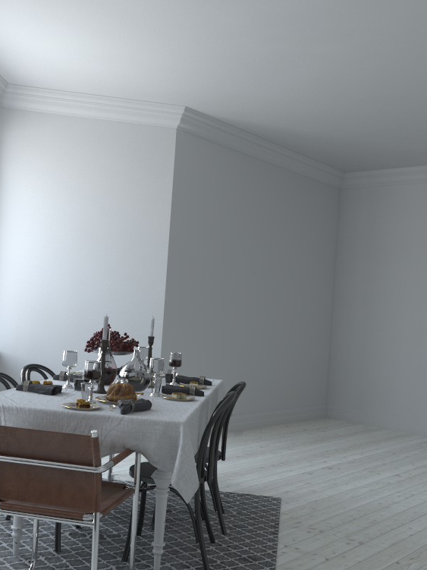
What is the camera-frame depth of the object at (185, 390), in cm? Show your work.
Opposite edges: (161, 389), (203, 391)
True size parallel to the image plane ≈ 25.1 cm
Size in the image = √((203 - 161)² + (391 - 389)²) = 42 px
Focal length ≈ 670 px
Depth = focal length × true size / size in the image = 670 × 25.1 / 42 = 400.4 cm
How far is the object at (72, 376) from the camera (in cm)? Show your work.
Opposite edges: (53, 379), (87, 380)
True size parallel to the image plane ≈ 21.1 cm
Size in the image = √((87 - 53)² + (380 - 379)²) = 34 px
Depth = focal length × true size / size in the image = 670 × 21.1 / 34 = 415.8 cm
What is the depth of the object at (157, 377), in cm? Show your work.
Opposite edges: (157, 357), (156, 396)
True size parallel to the image plane ≈ 22.0 cm
Size in the image = √((157 - 156)² + (396 - 357)²) = 39 px
Depth = focal length × true size / size in the image = 670 × 22.0 / 39 = 377.9 cm
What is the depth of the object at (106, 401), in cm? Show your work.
Opposite edges: (94, 397), (121, 402)
True size parallel to the image plane ≈ 14.1 cm
Size in the image = √((121 - 94)² + (402 - 397)²) = 27 px
Depth = focal length × true size / size in the image = 670 × 14.1 / 27 = 349.9 cm
